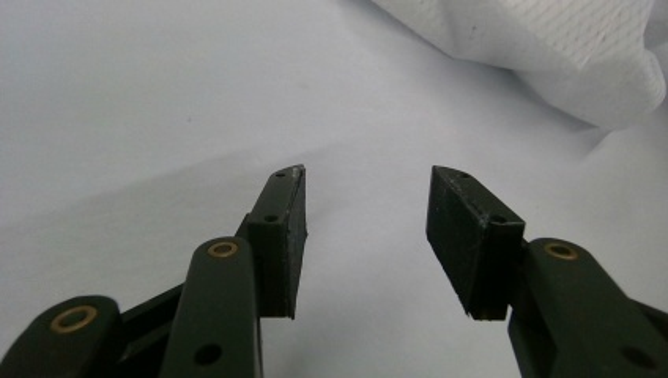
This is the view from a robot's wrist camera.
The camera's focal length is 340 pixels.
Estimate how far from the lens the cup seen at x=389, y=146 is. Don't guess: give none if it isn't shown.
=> none
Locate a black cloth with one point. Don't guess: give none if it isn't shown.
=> none
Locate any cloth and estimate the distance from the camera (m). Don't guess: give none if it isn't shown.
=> x=552, y=48, 0.197 m
